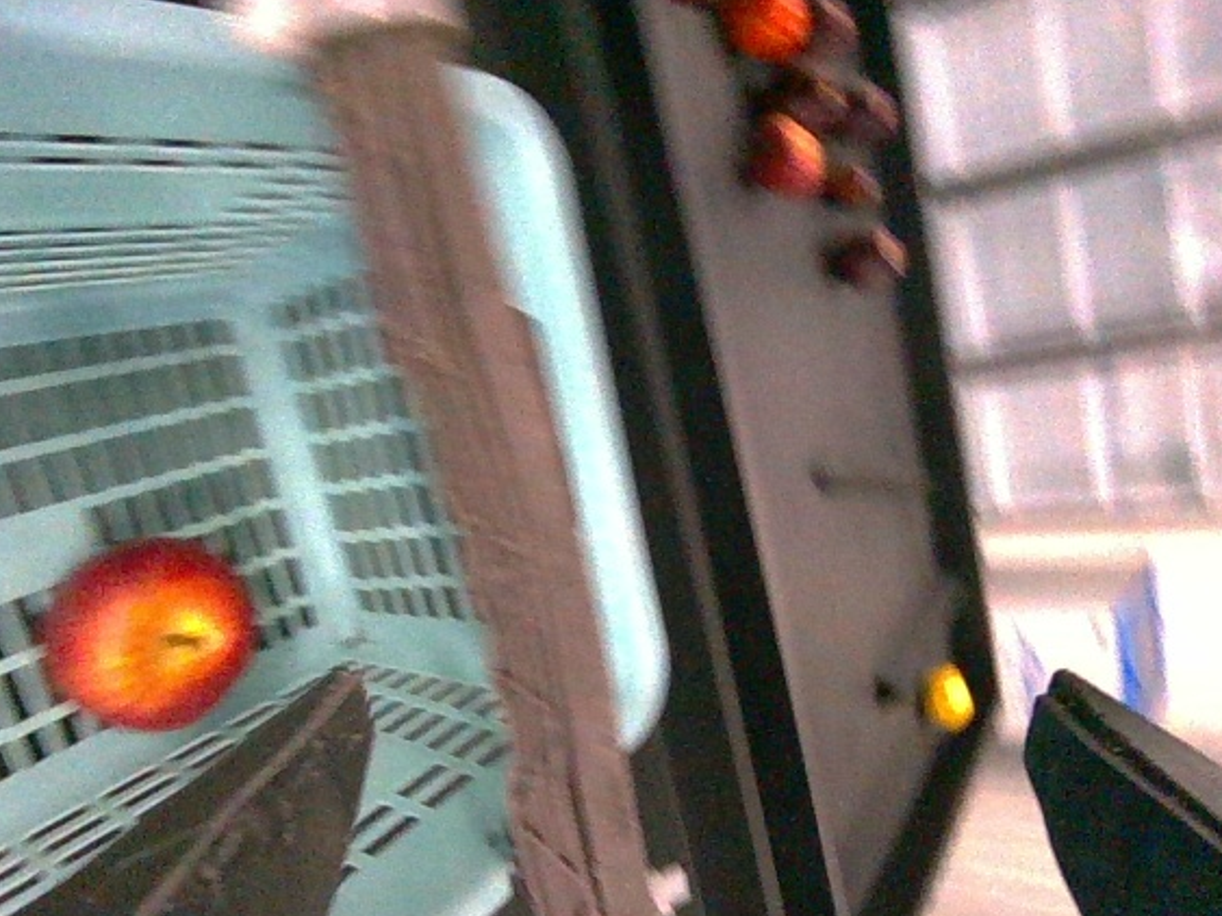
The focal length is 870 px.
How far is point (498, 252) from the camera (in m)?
0.17
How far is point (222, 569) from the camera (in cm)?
38.4
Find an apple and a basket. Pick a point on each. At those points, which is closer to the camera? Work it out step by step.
Apple: pixel (148, 634), depth ≈ 35.3 cm
Basket: pixel (153, 357), depth ≈ 40.8 cm
Compare the depths: 35.3 < 40.8
Answer: apple
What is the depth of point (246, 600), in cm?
39.0
